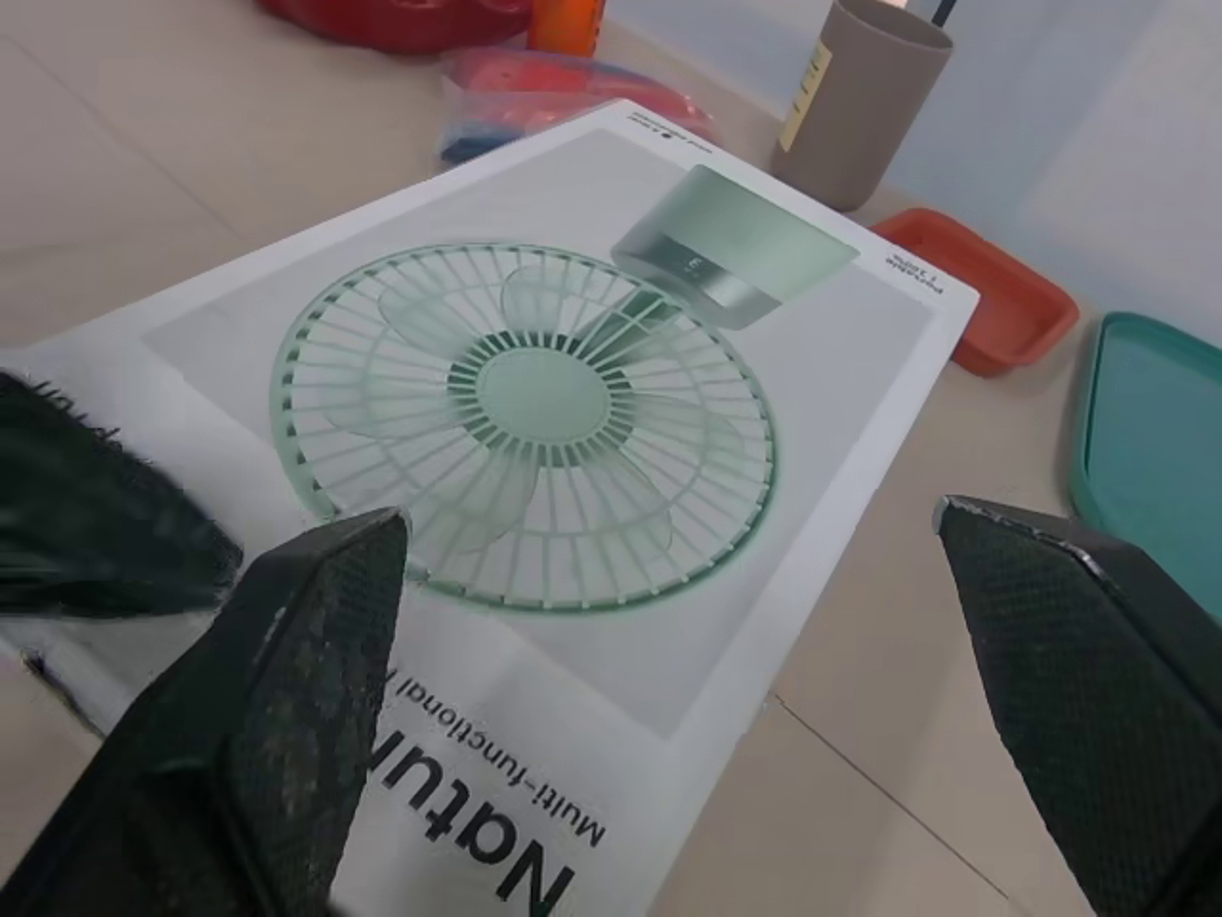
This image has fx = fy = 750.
[INFO] width (the fan) (cm): 10.4
[INFO] the fan depth estimate (cm): 15.5
